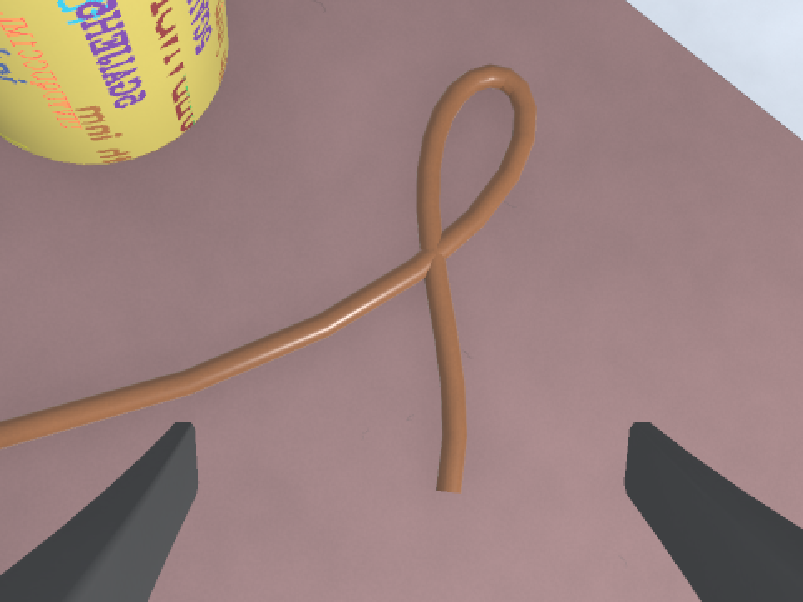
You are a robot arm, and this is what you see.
forward reach from the jaw tips to the surface at column 476, row 265: 64 mm.
axial distance tip to the surface at column 602, row 245: 72 mm.
the surface at column 476, row 265 side relative to gripper (left/right): Right.
vertical error from the gripper axis to the surface at column 476, row 265, wrist view: Up by 30 mm.
TCP aim correction toward the surface at column 602, row 245: Right by 60 mm, up by 35 mm.
